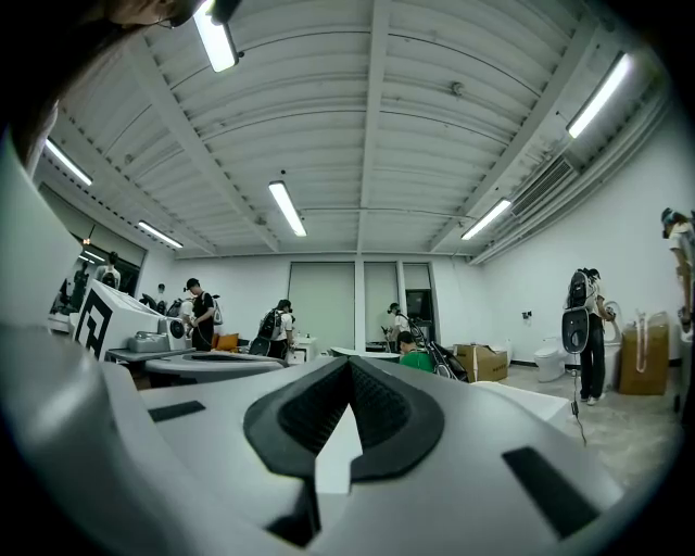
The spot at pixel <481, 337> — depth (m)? Approx. 3.250 m
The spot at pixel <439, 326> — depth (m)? Approx. 3.433 m
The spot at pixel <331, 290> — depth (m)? Approx. 3.823 m
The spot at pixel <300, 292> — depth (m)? Approx. 3.789 m
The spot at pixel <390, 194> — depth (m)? Approx. 2.332 m
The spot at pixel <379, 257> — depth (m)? Approx. 3.984 m
